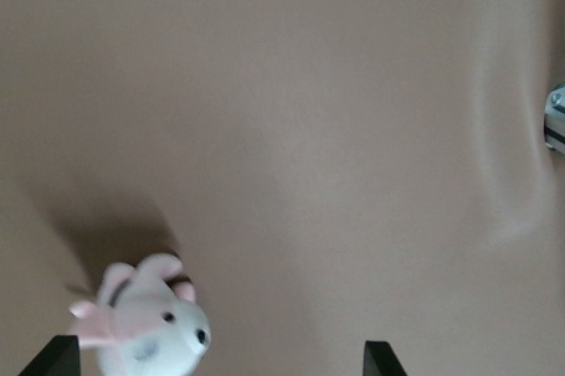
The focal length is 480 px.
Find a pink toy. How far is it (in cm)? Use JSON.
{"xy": [147, 328], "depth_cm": 45.0}
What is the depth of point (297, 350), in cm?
68.9
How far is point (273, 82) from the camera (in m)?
0.495
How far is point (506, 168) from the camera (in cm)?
57.1
